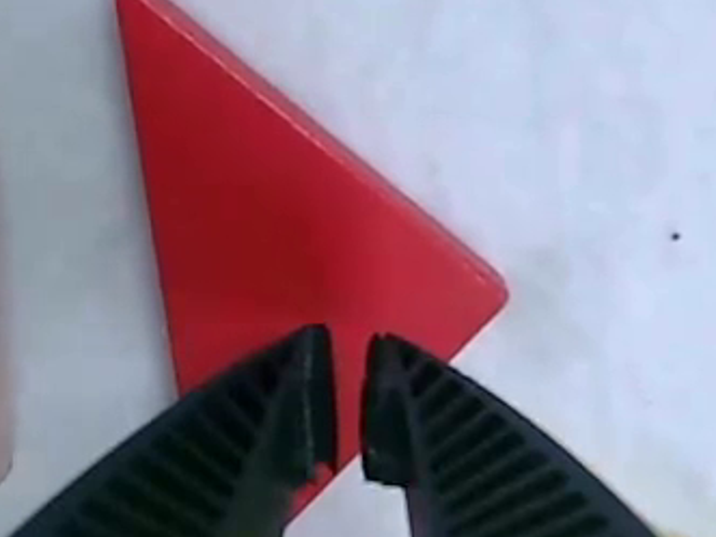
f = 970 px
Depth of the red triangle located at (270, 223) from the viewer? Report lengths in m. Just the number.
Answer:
0.134
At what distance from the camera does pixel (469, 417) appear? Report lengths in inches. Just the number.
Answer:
4.5
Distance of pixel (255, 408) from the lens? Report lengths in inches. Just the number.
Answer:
4.6
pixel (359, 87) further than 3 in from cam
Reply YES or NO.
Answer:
YES
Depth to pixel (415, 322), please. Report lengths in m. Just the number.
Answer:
0.139
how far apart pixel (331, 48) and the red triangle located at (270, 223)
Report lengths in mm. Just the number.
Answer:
26
